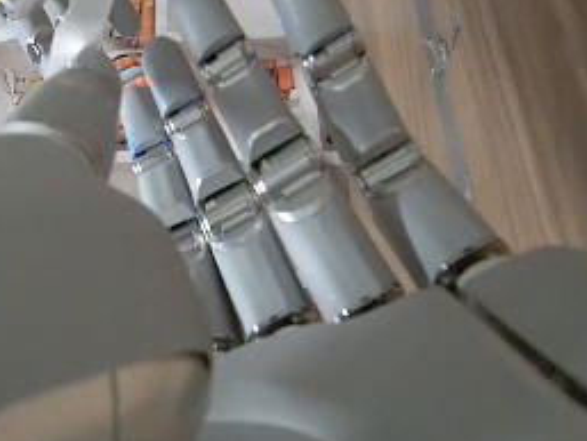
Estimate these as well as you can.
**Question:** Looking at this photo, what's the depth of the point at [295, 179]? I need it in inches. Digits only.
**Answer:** 4.4

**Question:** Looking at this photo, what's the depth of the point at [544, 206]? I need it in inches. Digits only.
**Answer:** 9.0

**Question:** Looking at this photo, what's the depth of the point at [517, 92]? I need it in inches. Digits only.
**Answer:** 9.6

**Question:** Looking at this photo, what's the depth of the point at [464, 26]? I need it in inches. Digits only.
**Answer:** 11.6

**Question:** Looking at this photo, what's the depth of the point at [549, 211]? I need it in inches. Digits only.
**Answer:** 8.8

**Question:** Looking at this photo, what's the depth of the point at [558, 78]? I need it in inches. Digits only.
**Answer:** 8.5

